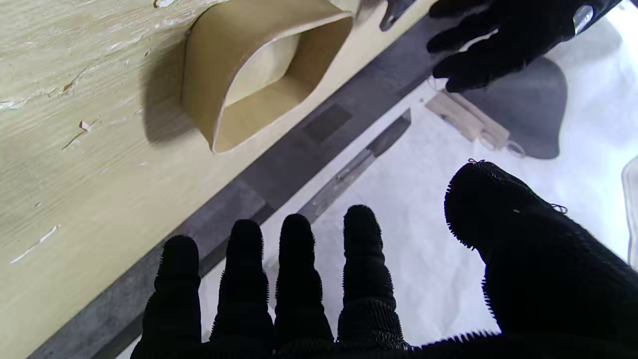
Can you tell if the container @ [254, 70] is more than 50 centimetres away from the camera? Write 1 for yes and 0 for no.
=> 0
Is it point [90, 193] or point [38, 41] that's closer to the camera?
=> point [38, 41]
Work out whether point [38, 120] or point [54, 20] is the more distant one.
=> point [38, 120]
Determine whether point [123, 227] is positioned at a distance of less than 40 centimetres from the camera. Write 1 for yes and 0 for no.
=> 1
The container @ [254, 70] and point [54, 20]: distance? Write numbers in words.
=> sixteen centimetres
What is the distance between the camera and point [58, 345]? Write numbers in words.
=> thirty-four centimetres
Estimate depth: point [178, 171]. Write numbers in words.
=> thirty centimetres
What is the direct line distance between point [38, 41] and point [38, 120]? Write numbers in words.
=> four centimetres
